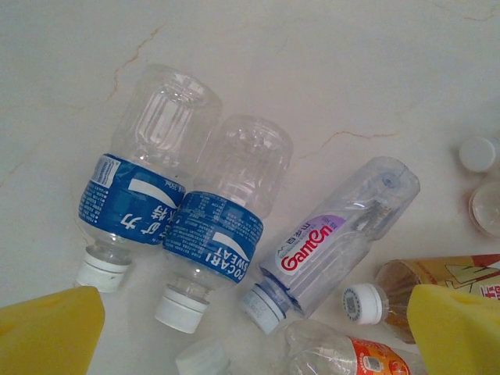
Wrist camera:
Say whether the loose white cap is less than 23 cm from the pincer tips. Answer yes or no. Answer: no
